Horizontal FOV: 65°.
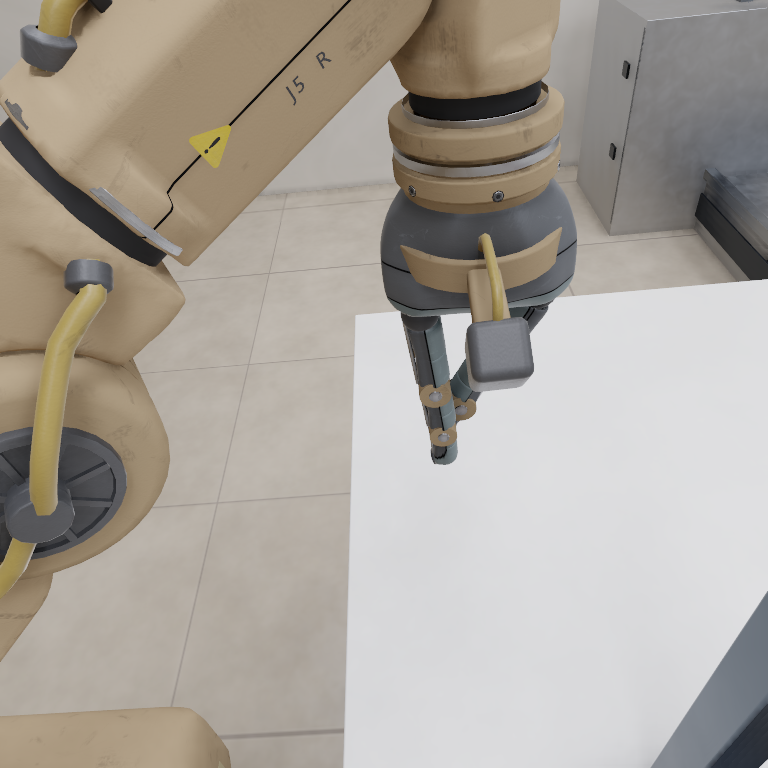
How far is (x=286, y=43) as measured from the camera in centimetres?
14.7

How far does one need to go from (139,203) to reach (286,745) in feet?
4.373

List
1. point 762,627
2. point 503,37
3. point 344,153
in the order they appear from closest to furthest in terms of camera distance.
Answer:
1. point 503,37
2. point 762,627
3. point 344,153

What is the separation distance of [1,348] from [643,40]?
7.995ft

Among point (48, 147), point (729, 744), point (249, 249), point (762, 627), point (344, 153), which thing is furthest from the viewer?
point (344, 153)

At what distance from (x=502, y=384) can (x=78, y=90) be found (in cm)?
13.1

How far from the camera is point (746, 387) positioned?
2.193 feet

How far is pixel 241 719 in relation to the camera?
4.147 feet

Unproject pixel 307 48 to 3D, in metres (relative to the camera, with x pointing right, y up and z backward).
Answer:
(-0.019, 0.084, -0.151)

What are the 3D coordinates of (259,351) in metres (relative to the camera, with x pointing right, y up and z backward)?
(-0.451, 0.118, -2.185)

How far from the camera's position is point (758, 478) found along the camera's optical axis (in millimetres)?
579

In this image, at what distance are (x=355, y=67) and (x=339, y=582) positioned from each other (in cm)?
143.5

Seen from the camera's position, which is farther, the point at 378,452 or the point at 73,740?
the point at 378,452

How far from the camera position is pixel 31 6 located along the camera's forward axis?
8.443 feet

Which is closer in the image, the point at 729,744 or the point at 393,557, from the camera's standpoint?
the point at 729,744

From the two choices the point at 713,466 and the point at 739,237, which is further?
the point at 739,237

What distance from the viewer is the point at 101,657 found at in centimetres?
139.1

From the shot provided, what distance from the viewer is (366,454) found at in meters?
0.647

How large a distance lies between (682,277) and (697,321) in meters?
1.721

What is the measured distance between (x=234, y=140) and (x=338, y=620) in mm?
1394

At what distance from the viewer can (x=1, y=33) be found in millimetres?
2639

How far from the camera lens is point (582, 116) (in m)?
2.924

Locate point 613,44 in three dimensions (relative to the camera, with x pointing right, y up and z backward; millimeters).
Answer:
(886, 1310, -2328)
